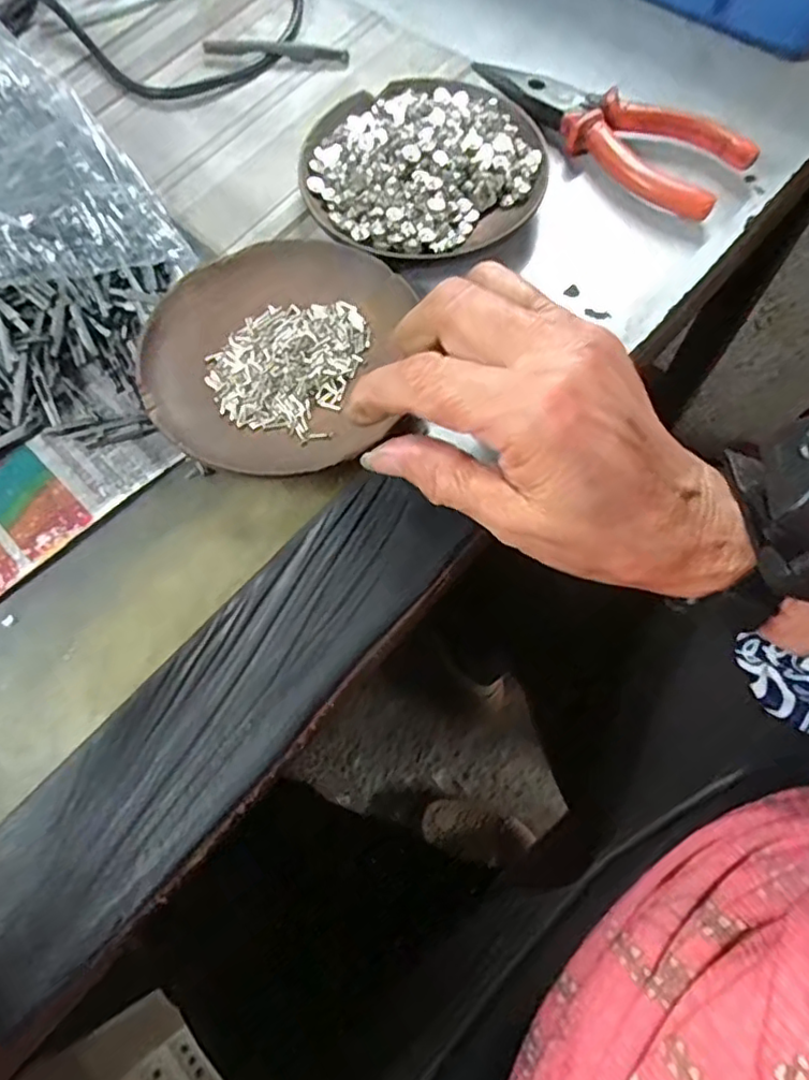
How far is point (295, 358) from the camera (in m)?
0.27
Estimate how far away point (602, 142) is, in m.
0.32
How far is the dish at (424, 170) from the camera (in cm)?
31.4
